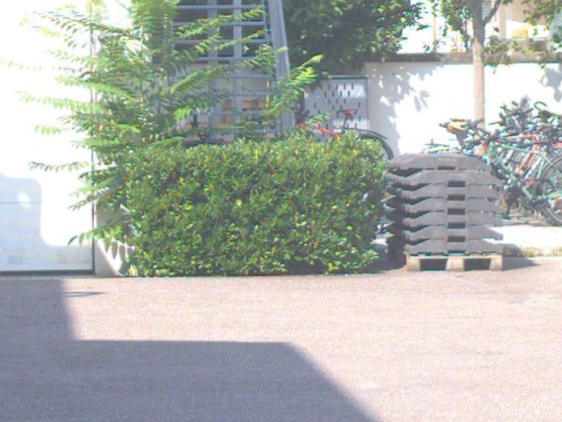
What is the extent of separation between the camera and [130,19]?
24.3 meters

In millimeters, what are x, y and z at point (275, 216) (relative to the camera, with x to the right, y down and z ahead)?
(-46, 45, 22467)

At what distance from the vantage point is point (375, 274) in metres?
22.8

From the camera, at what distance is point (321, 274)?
74.6 feet

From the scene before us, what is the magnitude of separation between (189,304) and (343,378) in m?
5.50

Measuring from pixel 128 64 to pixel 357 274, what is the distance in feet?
9.44

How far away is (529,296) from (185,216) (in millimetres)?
2985

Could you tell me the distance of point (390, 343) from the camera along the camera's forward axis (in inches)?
663

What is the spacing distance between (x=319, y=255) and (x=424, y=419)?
9.55m

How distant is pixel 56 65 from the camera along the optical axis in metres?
25.1

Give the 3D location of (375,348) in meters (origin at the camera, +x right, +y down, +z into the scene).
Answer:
(0.57, 0.82, 16.69)

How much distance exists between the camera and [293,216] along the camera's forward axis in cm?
2247

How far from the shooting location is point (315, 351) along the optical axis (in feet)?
53.7

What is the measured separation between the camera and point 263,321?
18.7 metres

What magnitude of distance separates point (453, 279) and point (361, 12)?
12.5 meters

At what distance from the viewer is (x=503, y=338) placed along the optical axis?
1730 centimetres

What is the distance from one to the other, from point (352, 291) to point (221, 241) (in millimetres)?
1422

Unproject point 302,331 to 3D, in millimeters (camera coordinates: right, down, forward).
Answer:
(139, 772, 17945)
